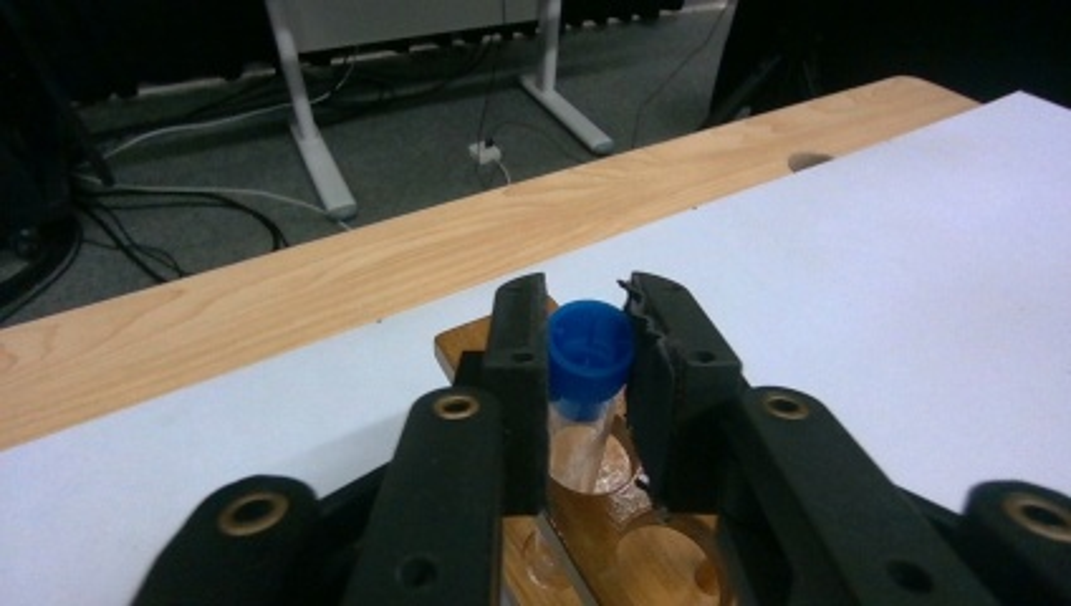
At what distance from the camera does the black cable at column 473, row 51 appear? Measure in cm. 200.5 cm
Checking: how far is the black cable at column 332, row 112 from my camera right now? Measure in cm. 164.1 cm
